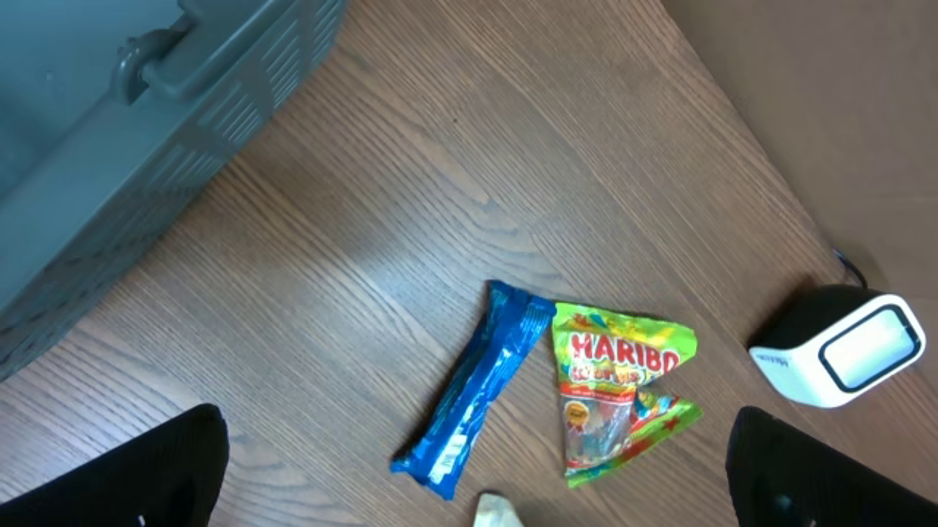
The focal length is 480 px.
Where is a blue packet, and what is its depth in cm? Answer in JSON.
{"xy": [519, 315], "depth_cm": 38.8}
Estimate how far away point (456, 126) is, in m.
0.410
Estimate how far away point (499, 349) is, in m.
0.393
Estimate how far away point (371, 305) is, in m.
0.404
